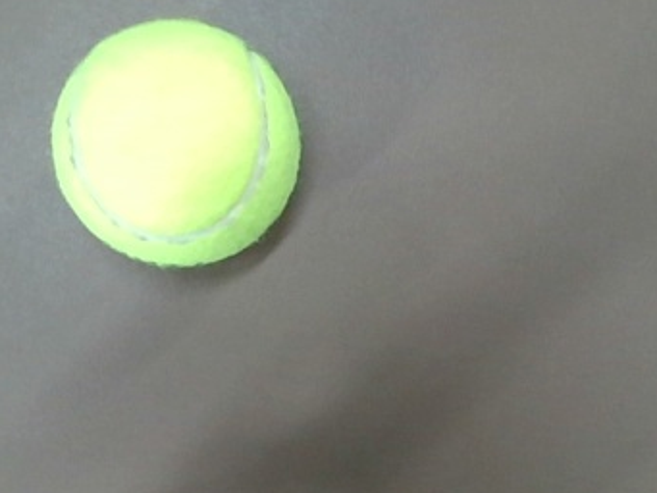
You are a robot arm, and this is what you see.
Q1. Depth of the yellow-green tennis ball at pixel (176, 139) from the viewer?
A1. Depth: 0.183 m.

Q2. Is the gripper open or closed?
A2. Can't tell, no gripper is visible

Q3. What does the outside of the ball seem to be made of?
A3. Fuzzy felt

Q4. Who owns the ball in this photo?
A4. I can't tell from the photo who owns it.

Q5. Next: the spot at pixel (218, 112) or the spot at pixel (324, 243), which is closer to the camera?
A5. The spot at pixel (218, 112), I think.

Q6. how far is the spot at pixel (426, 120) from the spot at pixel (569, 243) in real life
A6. Best guess: 0.061 m.

